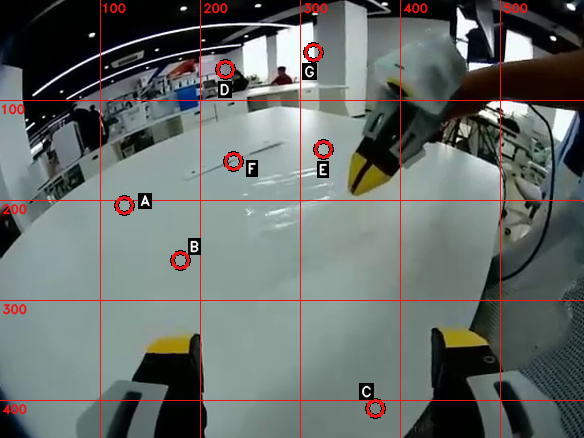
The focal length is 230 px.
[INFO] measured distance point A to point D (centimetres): 737.9
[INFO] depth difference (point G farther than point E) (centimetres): 357.2
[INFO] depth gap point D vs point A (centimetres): 537.6
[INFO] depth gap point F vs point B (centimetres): 26.8
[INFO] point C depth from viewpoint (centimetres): 12.4
